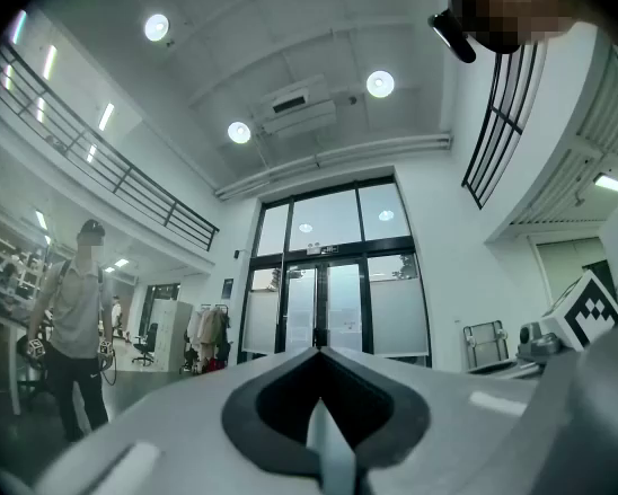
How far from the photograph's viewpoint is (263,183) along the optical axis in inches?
166.51

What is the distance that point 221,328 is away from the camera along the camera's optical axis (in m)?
2.743

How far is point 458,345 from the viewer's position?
158.6 cm

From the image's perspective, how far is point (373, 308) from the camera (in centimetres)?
253.1

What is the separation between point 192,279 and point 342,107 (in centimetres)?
578.2

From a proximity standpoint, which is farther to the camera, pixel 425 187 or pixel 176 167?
pixel 176 167

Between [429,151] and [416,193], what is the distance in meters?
1.420

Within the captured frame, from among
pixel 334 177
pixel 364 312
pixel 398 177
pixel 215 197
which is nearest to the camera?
pixel 364 312

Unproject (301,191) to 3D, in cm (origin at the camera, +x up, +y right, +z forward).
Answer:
(144.9, -19.2, 428.1)

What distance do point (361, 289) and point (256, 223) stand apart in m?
3.062

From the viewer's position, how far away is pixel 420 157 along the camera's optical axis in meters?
3.284

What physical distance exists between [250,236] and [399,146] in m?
4.032

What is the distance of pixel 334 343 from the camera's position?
2497mm

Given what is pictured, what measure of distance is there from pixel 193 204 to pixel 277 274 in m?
2.874

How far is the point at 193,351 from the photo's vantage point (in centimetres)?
273.1

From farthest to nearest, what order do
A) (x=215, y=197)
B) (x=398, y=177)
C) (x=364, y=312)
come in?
(x=215, y=197), (x=398, y=177), (x=364, y=312)

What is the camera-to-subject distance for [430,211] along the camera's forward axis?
262.9 centimetres

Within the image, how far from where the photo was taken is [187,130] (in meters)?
3.455

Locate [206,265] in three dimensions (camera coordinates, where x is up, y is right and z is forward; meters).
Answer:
(-0.407, -2.501, 3.819)

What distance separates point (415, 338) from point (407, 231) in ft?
6.259

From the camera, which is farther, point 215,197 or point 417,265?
point 215,197

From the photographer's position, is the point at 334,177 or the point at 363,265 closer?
the point at 363,265

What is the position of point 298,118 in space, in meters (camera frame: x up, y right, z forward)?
(2.787, -0.251, 3.249)
